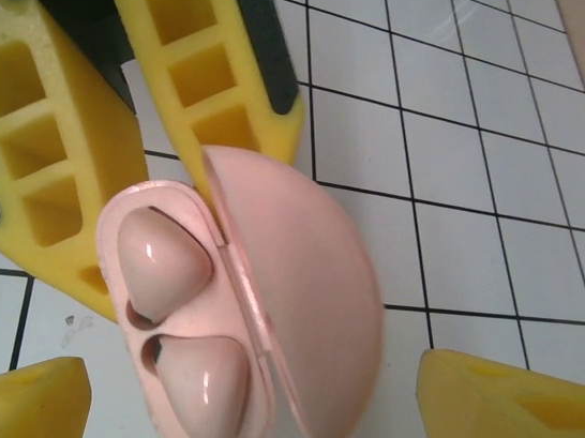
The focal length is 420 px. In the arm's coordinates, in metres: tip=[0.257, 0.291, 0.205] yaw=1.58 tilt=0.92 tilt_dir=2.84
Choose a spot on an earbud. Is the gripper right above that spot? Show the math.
Earbud: at (167, 268)
Going straight down, the gripper lands at: (251, 375)
Gap right in the image ≈ -0.026 m
Gap up in the image ≈ 0.013 m
Image right, in the arm's axes = (cos(yaw), sin(yaw)) = (cos(1.58), sin(1.58)) = (-0.009, 1.000)
Image up, in the arm's axes = (-sin(yaw), cos(yaw)) = (-1.000, -0.009)
Move = gap right × image right + gap up × image up = -0.026 × (-0.009, 1.000) + 0.013 × (-1.000, -0.009) = (-0.013, -0.026) m
New position = tip + move = (0.257, 0.291) + (-0.013, -0.026) = (0.244, 0.265) m
Length of the move = √((-0.013)² + (-0.026)²) = 0.029 m
Lined up (within 0.02 m)? 0.029 ≥ 0.02, so no
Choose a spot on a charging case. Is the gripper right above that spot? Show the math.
Charging case: at (290, 292)
Going straight down, the gripper lands at: (251, 375)
Gap right in the image ≈ -0.012 m, after correcting for the viewing angle (in raw pixels, the point is right of the landing spot)
Gap up in the image ≈ 0.008 m
Image right, in the arm's axes = (cos(yaw), sin(yaw)) = (cos(1.58), sin(1.58)) = (-0.009, 1.000)
Image up, in the arm's axes = (-sin(yaw), cos(yaw)) = (-1.000, -0.009)
Move = gap right × image right + gap up × image up = -0.012 × (-0.009, 1.000) + 0.008 × (-1.000, -0.009) = (-0.008, -0.012) m
New position = tip + move = (0.257, 0.291) + (-0.008, -0.012) = (0.249, 0.279) m
Length of the move = √((-0.008)² + (-0.012)²) = 0.014 m
Lined up (within 0.02 m)? 0.014 < 0.02, so yes
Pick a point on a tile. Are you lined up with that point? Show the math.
Tile: at (467, 278)
Going straight down, the gripper lands at: (251, 375)
Gap right in the image ≈ 0.281 m
Gap up in the image ≈ 0.089 m
Image right, in the arm's axes = (cos(yaw), sin(yaw)) = (cos(1.58), sin(1.58)) = (-0.009, 1.000)
Image up, in the arm's axes = (-sin(yaw), cos(yaw)) = (-1.000, -0.009)
Move = gap right × image right + gap up × image up = 0.281 × (-0.009, 1.000) + 0.089 × (-1.000, -0.009) = (-0.092, 0.280) m
New position = tip + move = (0.257, 0.291) + (-0.092, 0.280) = (0.165, 0.571) m
Length of the move = √((-0.092)² + 0.280²) = 0.295 m
Lined up (within 0.02 m)? 0.295 ≥ 0.02, so no
